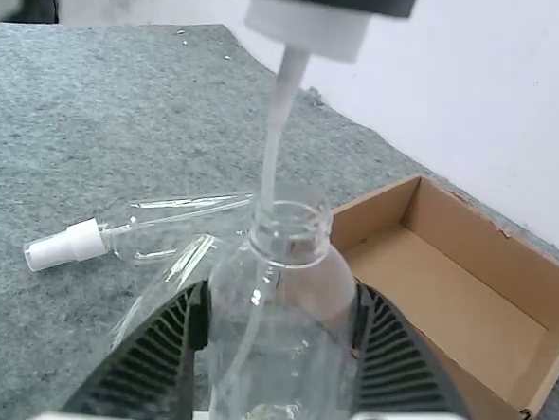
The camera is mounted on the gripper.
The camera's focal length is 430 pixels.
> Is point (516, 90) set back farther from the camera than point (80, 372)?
yes
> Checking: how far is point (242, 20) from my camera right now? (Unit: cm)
The estimated depth of point (242, 20) from the camera is 68.7 cm.
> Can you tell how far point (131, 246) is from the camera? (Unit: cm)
In camera coordinates, point (131, 246) has a depth of 29.3 cm.
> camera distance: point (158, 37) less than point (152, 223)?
no
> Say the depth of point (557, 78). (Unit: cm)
The z-distance from the camera to point (557, 78) is 40.5 cm.
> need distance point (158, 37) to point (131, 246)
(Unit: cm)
A string stretched from point (158, 37) to point (131, 246) would measure 46.6 cm.
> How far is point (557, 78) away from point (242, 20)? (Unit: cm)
The distance from point (557, 78) to point (242, 20) is 46.6 cm.
